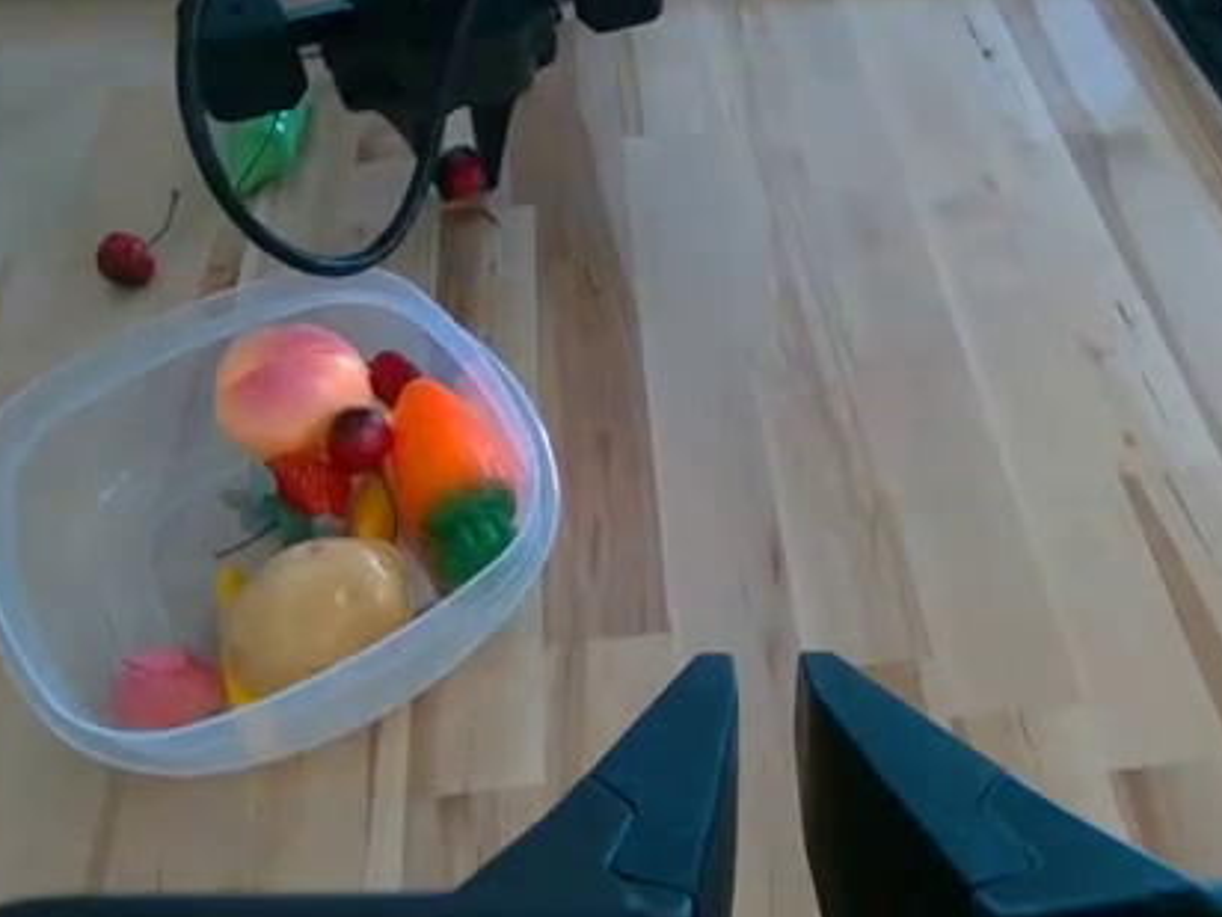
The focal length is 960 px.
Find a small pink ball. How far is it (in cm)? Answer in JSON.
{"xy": [167, 689], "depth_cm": 28.7}
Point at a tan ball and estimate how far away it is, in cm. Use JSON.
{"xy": [321, 609], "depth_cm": 28.5}
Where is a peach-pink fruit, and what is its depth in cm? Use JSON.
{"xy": [292, 378], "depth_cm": 33.4}
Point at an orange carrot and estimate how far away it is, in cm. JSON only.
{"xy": [446, 452], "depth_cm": 32.9}
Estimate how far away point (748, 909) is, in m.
0.28
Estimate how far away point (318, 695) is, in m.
0.27
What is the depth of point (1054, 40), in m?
0.54
